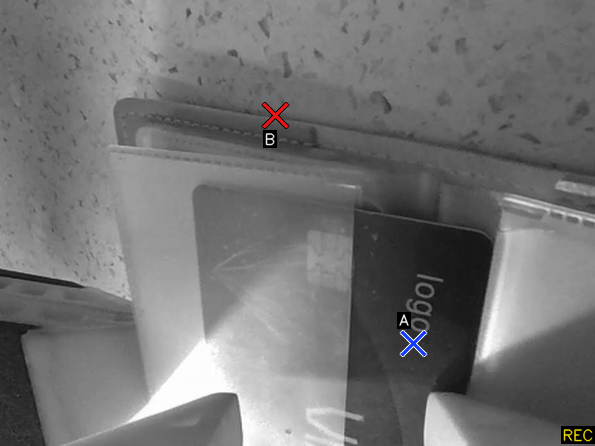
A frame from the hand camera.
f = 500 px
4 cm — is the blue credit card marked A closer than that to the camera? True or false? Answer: false
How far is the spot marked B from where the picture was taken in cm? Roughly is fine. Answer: 10
